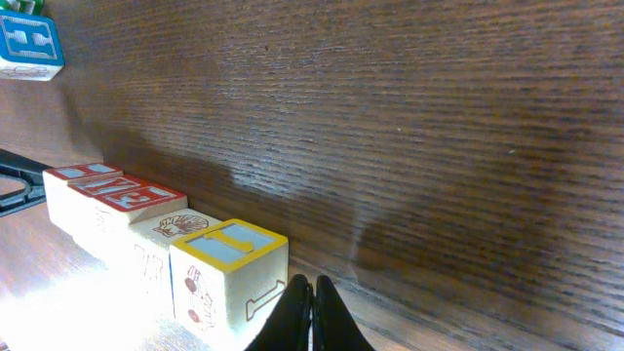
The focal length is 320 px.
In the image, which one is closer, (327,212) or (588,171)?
(588,171)

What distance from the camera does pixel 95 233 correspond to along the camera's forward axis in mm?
139

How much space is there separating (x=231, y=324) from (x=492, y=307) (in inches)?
2.82

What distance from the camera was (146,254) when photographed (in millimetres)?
114

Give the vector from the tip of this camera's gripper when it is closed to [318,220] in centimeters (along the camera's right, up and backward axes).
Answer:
(0.3, 2.0, -0.9)

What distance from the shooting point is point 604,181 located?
61 millimetres

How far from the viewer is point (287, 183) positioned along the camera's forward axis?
10.9 cm

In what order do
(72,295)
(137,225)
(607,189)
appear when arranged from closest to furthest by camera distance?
1. (607,189)
2. (137,225)
3. (72,295)

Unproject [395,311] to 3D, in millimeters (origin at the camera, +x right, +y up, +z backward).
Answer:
(25, -41, -93)

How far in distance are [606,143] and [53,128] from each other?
12.08 inches

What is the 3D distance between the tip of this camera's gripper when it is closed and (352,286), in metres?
0.015

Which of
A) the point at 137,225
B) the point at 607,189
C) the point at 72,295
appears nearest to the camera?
the point at 607,189

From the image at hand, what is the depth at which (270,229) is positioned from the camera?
118mm

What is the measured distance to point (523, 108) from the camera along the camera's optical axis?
67 mm

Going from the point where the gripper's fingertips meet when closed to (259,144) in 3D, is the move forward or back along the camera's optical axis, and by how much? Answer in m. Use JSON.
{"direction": "forward", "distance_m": 0.019}

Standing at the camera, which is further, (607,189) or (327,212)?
(327,212)

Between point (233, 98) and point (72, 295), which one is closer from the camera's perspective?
point (233, 98)

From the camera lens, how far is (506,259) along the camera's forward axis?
2.90 inches

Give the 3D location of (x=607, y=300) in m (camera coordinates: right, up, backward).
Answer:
(0.061, -0.026, -0.064)

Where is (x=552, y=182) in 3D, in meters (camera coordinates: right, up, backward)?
(0.051, -0.002, -0.066)

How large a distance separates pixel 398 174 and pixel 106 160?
0.595 ft

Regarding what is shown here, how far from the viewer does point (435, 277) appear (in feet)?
0.277

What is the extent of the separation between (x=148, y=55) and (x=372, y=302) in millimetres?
141

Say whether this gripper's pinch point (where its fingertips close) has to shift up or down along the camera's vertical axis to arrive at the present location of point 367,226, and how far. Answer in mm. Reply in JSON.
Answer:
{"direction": "up", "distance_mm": 19}

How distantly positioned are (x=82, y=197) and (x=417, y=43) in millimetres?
151

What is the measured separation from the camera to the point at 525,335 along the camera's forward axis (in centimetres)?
7.4
